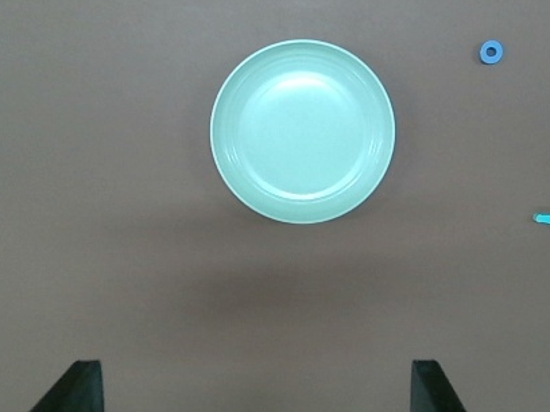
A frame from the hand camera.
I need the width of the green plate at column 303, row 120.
0.197 m
